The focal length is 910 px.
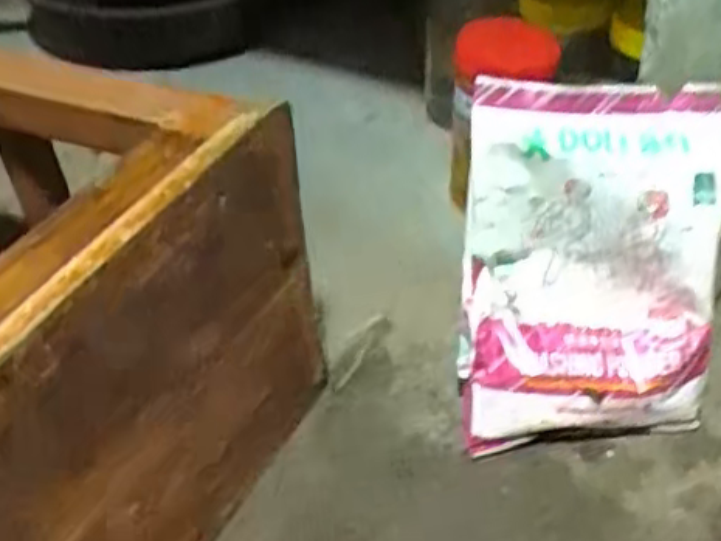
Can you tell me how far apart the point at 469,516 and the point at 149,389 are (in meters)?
0.219

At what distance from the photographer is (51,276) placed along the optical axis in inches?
14.82

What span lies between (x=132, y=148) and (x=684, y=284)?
0.328 m

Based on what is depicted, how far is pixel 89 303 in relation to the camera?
0.380 meters

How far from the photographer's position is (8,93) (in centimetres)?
50.4

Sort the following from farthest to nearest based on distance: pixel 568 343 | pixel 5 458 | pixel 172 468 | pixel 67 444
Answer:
pixel 568 343
pixel 172 468
pixel 67 444
pixel 5 458

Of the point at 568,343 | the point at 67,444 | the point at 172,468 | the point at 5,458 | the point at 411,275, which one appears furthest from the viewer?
the point at 411,275

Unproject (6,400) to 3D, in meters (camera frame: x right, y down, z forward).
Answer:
(-0.135, 0.050, 0.350)

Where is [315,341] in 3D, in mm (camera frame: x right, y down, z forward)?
(-30, 47, 599)

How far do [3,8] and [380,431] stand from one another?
27.09 inches

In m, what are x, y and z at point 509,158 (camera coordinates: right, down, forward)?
(0.083, -0.062, 0.505)

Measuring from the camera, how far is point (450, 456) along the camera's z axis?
0.582 metres

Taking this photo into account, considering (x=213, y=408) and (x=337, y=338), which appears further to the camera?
(x=337, y=338)

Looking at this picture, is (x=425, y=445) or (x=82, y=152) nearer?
(x=82, y=152)

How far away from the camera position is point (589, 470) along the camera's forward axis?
575mm

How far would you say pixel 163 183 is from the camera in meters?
0.410

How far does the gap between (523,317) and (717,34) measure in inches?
7.70

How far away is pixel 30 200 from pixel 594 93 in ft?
1.269

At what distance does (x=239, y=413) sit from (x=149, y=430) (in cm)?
8.3

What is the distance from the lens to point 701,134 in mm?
505

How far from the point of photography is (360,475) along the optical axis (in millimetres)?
571

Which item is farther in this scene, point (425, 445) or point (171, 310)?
point (425, 445)

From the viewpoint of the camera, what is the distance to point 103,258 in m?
0.386
